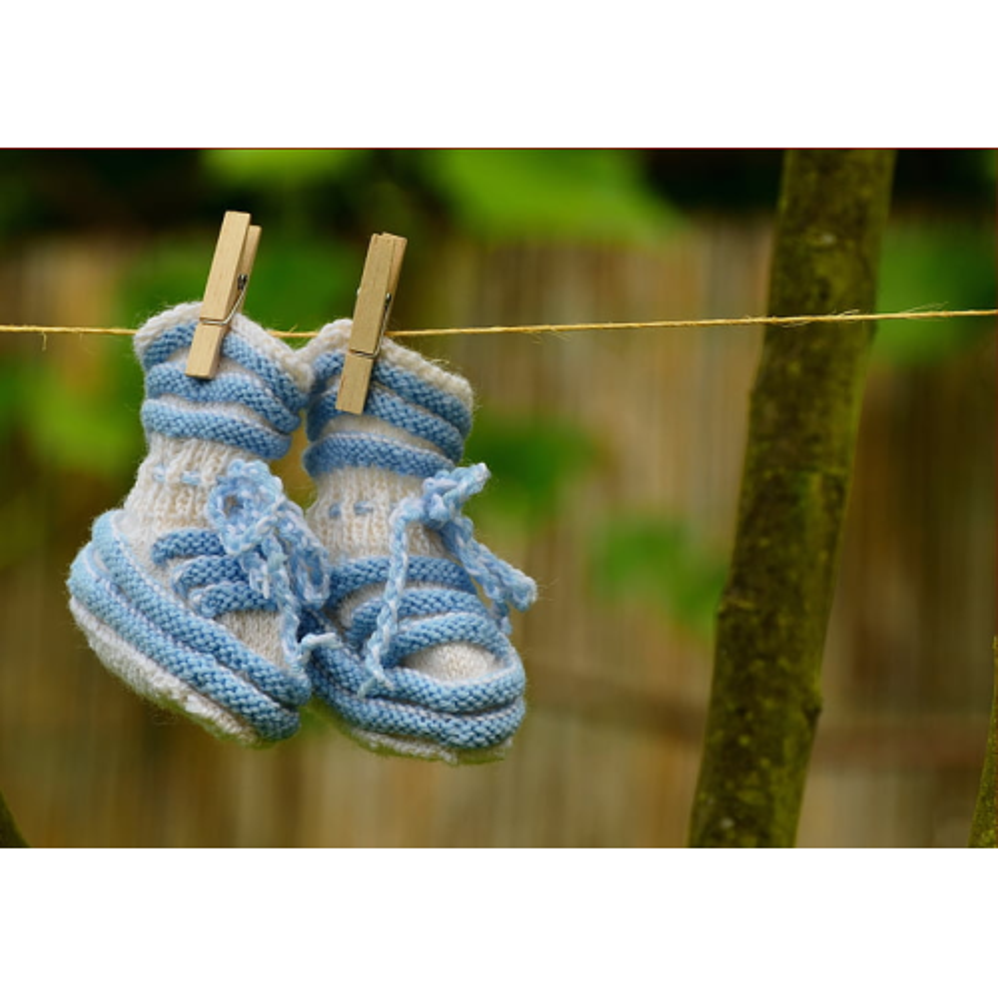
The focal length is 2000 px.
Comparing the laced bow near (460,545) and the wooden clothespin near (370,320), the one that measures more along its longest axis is the laced bow.
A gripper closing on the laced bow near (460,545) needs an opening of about 2.3 inches.
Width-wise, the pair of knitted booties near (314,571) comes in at 6.3 inches.
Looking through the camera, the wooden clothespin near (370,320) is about 29.4 inches away.
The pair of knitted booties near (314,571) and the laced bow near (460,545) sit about 2.3 inches from each other.
